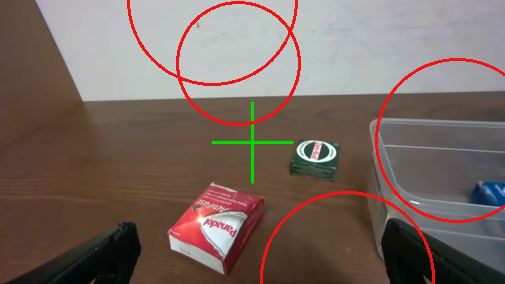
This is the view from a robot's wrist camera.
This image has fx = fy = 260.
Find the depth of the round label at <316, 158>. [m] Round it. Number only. 0.36
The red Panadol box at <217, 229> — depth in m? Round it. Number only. 0.26
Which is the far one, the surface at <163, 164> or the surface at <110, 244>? surface at <163, 164>
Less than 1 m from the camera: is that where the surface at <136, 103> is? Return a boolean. true
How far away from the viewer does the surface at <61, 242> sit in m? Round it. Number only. 0.30
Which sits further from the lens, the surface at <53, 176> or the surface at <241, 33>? surface at <241, 33>
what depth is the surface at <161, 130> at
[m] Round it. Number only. 0.52
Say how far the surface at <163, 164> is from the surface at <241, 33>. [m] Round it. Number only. 0.32
